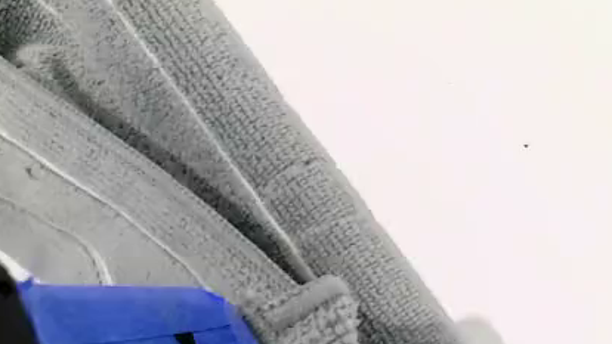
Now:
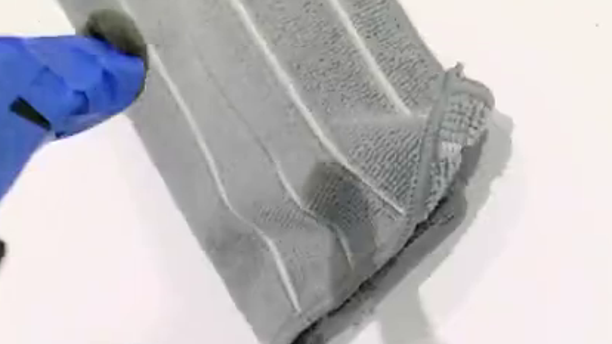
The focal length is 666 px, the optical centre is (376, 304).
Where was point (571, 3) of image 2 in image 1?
[492, 107]
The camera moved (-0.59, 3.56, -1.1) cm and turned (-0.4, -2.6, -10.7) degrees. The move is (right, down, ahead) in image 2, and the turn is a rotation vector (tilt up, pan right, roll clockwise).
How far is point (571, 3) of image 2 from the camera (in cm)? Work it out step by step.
Same point in image 1: (492, 107)
Lens distortion: small
Corrected for the turn = (492, 107) rotated by (0.4, 2.6, 10.7) degrees = (559, 128)
Parallax in y = 128 − 3 = 125 px
Pixels from centre = 128 − 304 = -176 px
Depth = (focal length × move down − pixels from centre × move ahead) ÷ parallax = (666 × 3.56 − (-176) × (-1.1)) ÷ 125 = (2370.96 − 193.6) ÷ 125 = 2177.36 ÷ 125 = 17.4 cm
